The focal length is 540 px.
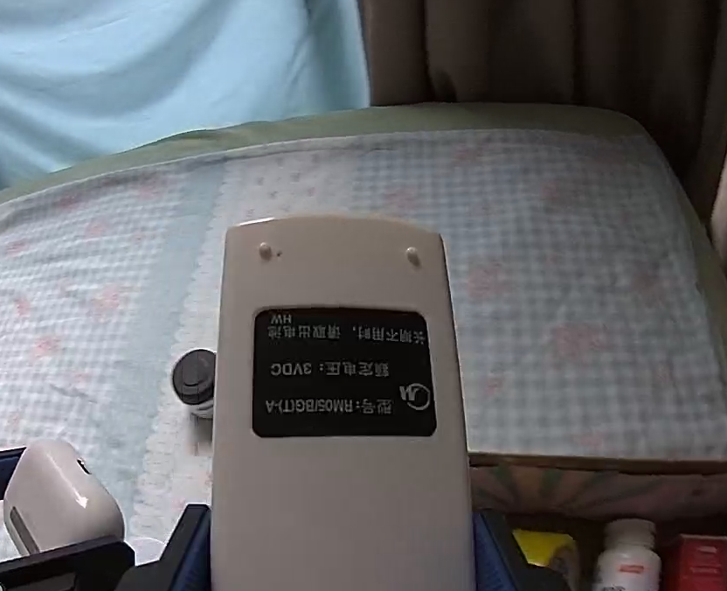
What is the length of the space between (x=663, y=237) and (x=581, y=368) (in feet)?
0.623

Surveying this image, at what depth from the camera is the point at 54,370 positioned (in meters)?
0.508

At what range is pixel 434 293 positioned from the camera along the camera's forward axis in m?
0.120

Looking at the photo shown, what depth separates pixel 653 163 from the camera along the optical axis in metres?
0.552

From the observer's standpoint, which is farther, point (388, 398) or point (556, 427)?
point (556, 427)

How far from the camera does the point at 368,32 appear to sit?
2.229 ft

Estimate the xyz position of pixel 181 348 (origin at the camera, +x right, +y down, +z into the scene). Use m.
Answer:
(-0.176, 0.048, 0.495)

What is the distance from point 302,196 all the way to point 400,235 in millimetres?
486

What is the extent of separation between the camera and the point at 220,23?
2.619ft

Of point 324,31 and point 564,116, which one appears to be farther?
point 324,31

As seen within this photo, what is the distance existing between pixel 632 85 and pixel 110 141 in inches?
36.07

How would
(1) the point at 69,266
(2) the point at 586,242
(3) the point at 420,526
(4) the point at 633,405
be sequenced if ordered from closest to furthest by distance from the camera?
(3) the point at 420,526 < (4) the point at 633,405 < (2) the point at 586,242 < (1) the point at 69,266

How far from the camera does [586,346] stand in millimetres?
417

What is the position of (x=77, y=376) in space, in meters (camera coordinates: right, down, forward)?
(-0.298, 0.076, 0.497)

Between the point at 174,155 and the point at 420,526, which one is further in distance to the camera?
the point at 174,155

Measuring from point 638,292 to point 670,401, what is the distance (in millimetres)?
111

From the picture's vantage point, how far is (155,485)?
1.339 feet

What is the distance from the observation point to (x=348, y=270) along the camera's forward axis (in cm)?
11.9

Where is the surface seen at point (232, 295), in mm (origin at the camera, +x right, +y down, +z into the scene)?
(-28, 0, 113)

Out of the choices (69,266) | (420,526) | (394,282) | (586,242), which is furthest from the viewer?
(69,266)

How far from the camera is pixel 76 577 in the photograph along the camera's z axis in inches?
4.19

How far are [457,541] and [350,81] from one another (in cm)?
90.1

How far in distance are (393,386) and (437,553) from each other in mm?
35
